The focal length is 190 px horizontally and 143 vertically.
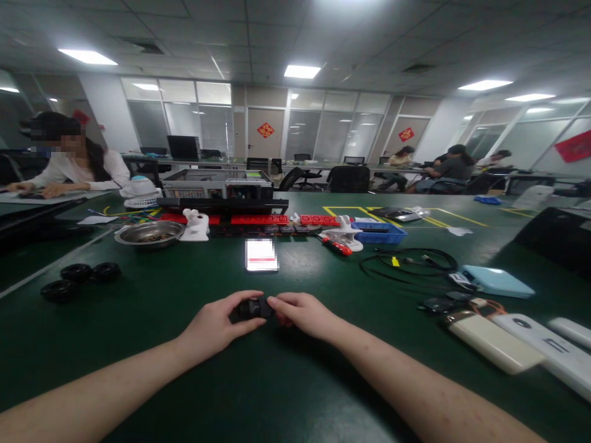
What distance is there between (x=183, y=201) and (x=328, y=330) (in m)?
0.737

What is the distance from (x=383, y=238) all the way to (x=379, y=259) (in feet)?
0.374

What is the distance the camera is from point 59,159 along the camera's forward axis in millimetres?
1010

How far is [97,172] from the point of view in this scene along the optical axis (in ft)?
3.447

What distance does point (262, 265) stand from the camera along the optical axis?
1.500 ft

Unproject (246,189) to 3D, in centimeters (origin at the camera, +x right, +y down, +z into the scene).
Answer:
(-24.3, -20.6, 91.9)

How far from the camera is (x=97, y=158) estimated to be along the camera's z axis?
1.050m

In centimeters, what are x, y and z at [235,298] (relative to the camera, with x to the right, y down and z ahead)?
(-8.5, 14.5, 25.9)

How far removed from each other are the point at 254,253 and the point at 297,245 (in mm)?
143

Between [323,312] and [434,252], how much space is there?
1.686 feet

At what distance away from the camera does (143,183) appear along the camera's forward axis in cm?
74.3

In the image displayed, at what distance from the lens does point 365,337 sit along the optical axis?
0.240m

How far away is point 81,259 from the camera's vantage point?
0.398 m

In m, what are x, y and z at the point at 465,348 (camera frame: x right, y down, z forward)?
(0.259, 0.262, 0.329)

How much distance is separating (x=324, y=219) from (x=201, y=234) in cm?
40.9

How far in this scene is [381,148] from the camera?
6.295 m

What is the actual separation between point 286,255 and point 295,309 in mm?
265

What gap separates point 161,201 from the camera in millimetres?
539
